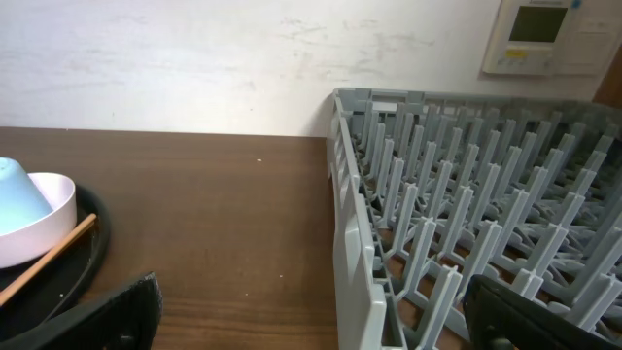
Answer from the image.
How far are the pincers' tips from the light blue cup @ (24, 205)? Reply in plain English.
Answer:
Measured at the fingertips, my distance to the light blue cup @ (24, 205) is 346 mm.
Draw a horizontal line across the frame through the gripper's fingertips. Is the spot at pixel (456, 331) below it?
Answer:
Yes.
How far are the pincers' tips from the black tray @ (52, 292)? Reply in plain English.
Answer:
Measured at the fingertips, my distance to the black tray @ (52, 292) is 309 mm.
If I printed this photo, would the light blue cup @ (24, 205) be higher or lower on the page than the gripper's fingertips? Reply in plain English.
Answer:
The light blue cup @ (24, 205) is higher in the photo.
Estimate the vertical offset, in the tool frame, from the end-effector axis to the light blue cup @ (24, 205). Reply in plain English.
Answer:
The up/down offset of the light blue cup @ (24, 205) from the tool axis, in the tool frame, is 83 mm down.
